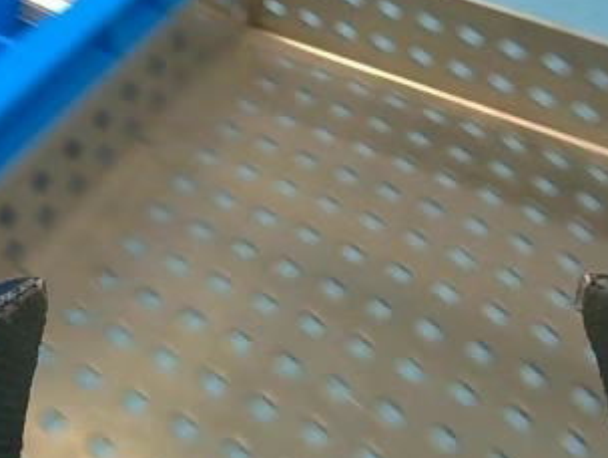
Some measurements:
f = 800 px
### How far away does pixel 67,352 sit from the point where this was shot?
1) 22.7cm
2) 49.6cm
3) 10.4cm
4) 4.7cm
1

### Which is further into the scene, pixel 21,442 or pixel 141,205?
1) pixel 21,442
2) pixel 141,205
2

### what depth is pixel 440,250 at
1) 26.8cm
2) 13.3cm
1

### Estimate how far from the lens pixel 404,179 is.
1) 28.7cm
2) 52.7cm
1

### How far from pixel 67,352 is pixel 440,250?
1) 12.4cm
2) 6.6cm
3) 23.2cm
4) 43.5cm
1

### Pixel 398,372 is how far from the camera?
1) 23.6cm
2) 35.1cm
1

